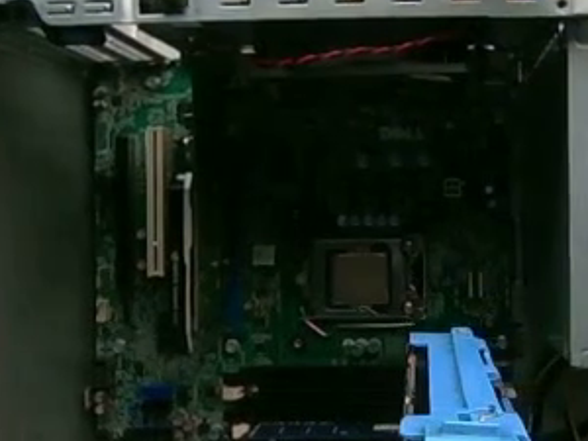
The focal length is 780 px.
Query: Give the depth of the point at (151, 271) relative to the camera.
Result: 45.7 centimetres
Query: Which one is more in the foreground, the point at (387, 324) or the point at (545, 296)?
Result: The point at (545, 296)
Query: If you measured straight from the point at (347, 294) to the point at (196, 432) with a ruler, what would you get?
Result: 12.0 centimetres
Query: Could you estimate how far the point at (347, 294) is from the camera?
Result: 44.9 centimetres
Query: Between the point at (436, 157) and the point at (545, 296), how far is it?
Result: 11.2 centimetres
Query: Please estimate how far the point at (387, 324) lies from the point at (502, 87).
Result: 15.2 centimetres
